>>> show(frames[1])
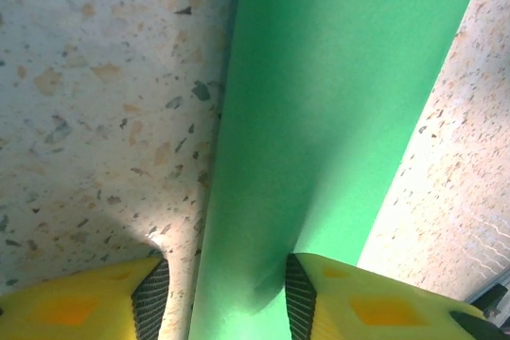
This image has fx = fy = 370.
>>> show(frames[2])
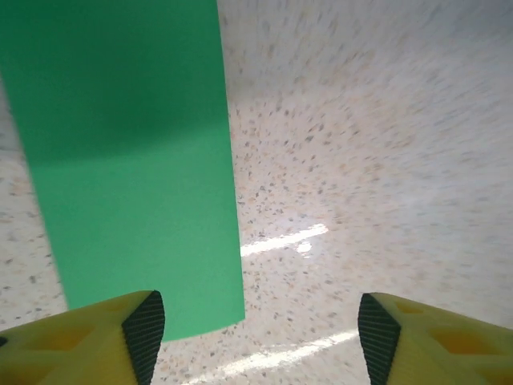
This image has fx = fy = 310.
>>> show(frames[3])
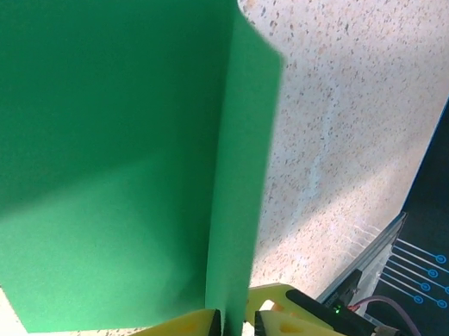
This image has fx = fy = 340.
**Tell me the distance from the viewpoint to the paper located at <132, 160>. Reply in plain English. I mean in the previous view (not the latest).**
The paper located at <132, 160> sits about 16.0 centimetres away.

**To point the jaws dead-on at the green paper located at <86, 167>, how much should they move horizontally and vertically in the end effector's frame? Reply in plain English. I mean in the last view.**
Needs 4.7 centimetres left and 3.5 centimetres up to point at the green paper located at <86, 167>.

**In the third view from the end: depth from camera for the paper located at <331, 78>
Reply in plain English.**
Estimated at 7.2 centimetres.

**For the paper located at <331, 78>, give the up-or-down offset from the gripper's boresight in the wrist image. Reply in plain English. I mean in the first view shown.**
Go 5.0 centimetres up.

